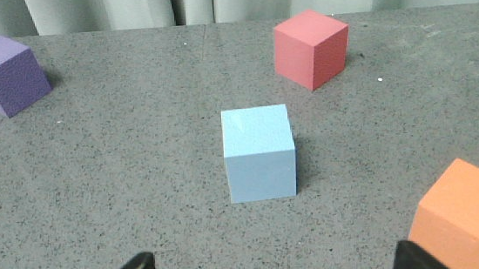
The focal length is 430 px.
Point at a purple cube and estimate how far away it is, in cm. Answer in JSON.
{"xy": [21, 80], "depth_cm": 48.6}
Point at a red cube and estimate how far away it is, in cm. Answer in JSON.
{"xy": [311, 40], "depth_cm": 46.9}
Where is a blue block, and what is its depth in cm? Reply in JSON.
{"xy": [259, 144], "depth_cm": 35.8}
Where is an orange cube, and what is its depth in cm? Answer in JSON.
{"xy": [469, 214], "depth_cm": 29.7}
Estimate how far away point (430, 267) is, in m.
0.095
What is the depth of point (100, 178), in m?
0.421
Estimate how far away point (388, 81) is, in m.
0.511
